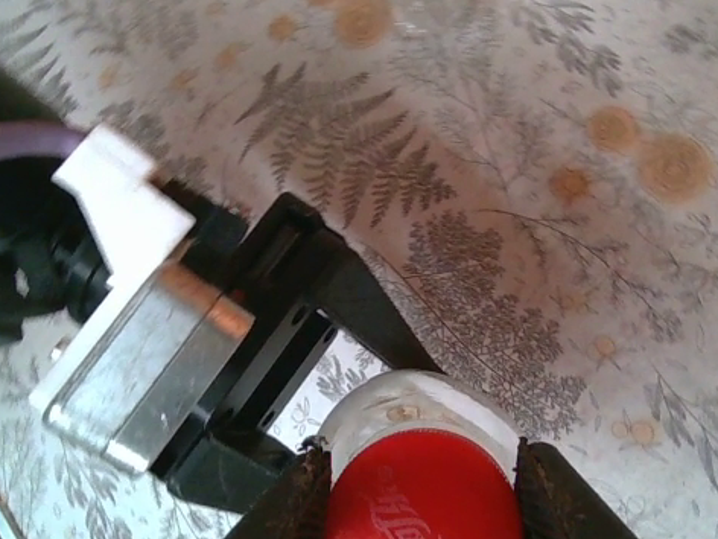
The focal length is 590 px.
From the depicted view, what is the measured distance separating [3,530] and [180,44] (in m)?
0.343

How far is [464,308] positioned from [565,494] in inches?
10.34

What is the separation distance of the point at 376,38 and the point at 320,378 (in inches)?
8.55

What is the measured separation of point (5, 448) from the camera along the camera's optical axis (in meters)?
0.409

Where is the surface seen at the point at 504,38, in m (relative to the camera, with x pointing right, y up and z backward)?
(0.088, 0.140, -0.356)

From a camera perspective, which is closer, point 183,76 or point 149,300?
point 149,300

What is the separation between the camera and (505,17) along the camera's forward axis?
358mm

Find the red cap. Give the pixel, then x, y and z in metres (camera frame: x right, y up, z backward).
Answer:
[422, 533], at (0.009, -0.039, -0.086)

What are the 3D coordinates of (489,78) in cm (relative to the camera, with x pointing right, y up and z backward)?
(7.9, 11.5, -35.4)

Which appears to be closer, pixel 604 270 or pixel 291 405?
pixel 604 270

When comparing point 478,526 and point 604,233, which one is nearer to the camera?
point 478,526

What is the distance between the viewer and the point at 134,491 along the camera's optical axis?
14.67 inches

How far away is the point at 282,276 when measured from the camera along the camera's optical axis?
0.592ft

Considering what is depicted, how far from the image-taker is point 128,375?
0.439 ft

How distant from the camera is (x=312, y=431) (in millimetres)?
345

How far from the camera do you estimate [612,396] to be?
0.977ft

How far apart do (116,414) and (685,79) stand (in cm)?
32.9

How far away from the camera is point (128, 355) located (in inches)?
5.22
